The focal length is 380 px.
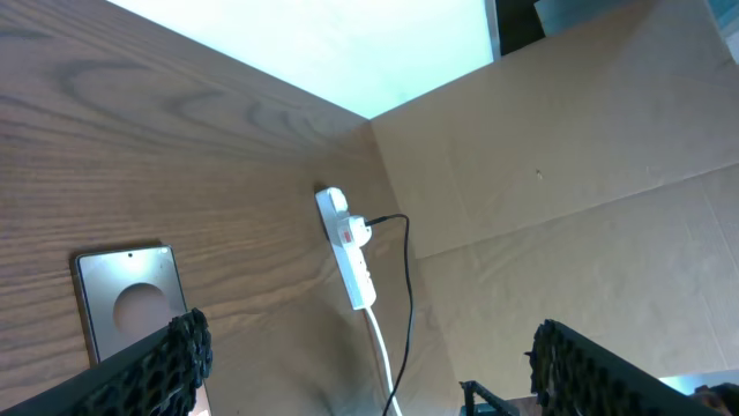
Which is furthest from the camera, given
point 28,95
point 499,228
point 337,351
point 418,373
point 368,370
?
point 499,228

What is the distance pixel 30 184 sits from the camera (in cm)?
26.0

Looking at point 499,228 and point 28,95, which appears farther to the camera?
point 499,228

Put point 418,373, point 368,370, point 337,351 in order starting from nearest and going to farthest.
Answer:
point 337,351, point 368,370, point 418,373

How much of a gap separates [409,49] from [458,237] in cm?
48.9

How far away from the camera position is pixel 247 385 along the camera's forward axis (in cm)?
37.5

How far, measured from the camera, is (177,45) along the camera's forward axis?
0.449 m

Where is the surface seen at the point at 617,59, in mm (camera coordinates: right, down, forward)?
(546, -332, 827)

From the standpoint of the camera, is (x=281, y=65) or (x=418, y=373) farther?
(x=418, y=373)

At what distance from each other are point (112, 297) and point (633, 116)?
0.984m

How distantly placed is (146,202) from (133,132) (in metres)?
0.071

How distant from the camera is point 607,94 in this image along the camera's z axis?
0.840 meters

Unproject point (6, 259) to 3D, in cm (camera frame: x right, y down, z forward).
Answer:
(-23.2, 3.2, 23.5)

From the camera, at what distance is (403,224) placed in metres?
1.037

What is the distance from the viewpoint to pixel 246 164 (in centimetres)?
49.3

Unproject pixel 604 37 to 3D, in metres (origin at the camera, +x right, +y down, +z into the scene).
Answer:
(0.522, -0.384, 0.834)

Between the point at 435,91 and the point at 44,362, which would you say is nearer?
the point at 44,362

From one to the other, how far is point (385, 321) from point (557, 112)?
628 millimetres

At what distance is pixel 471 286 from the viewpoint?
0.977m

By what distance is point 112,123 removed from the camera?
33.5 cm

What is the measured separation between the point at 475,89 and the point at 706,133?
0.492m

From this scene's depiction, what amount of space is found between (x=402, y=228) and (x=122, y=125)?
754mm

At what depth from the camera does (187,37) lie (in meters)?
0.470
